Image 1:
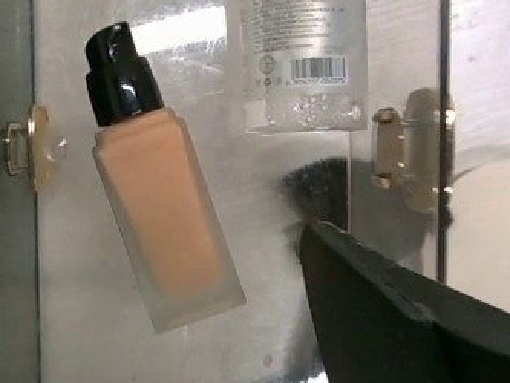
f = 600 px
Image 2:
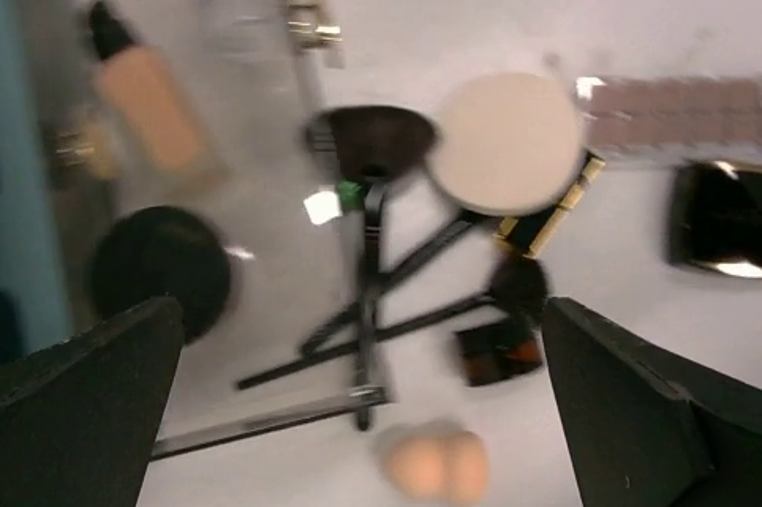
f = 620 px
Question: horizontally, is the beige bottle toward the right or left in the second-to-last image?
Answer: Left.

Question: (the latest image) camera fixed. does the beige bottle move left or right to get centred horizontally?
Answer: Right.

